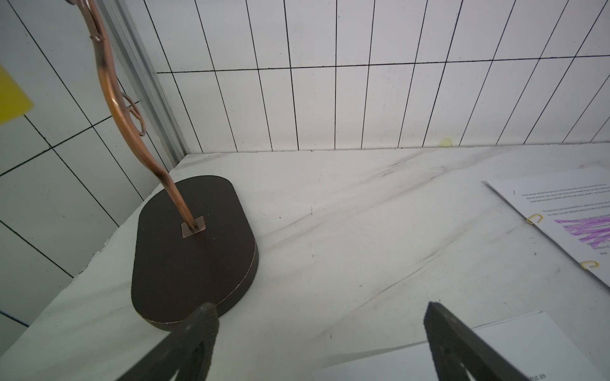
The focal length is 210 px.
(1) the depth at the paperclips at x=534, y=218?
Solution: About 27 centimeters.
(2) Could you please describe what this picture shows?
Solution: The picture shows a white marble-patterned surface against white tiled walls, with a copper-coloured stand on a dark rounded base at the left, papers at the right and bottom, and two dark gripper fingers at the lower edge.
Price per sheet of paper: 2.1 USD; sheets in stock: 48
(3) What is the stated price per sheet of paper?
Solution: The stated price is 2.1 USD per sheet.
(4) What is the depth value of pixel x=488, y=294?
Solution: About 20 centimeters.
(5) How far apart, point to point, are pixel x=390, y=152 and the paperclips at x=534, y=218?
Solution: About 21 centimeters.
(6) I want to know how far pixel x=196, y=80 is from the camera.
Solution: About 38 centimeters.
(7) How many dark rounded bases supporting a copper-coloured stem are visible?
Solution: One base
